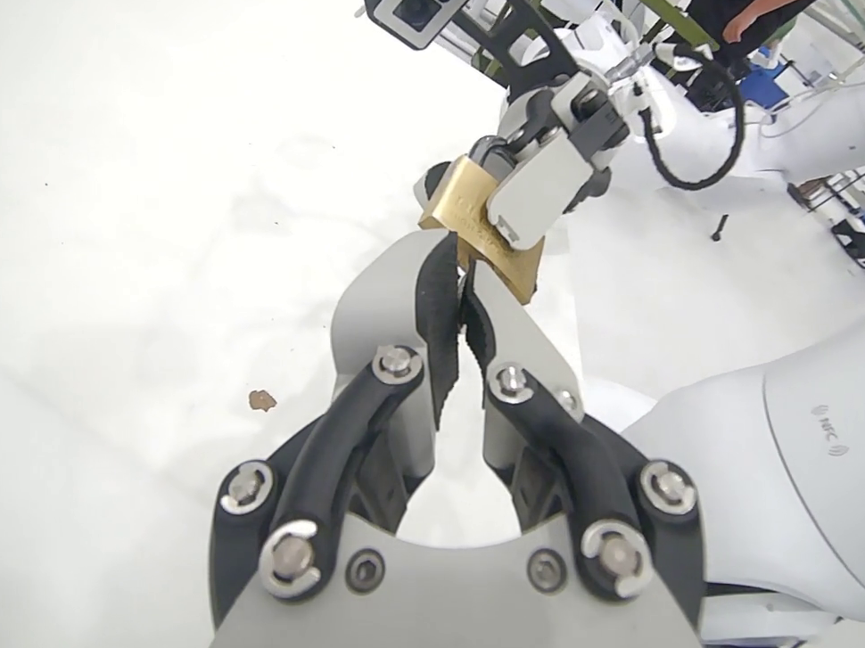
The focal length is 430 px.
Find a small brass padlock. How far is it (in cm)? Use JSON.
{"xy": [465, 209], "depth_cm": 13.2}
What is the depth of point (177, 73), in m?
0.328
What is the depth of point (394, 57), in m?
0.527
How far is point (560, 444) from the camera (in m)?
0.077
